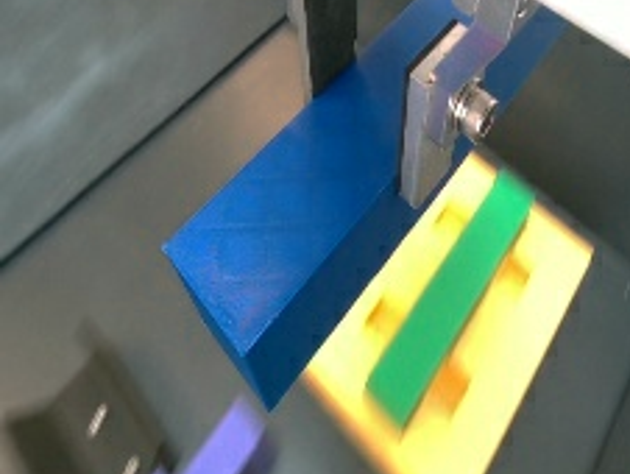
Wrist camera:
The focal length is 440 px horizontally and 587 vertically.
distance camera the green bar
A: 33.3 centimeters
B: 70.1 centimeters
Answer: A
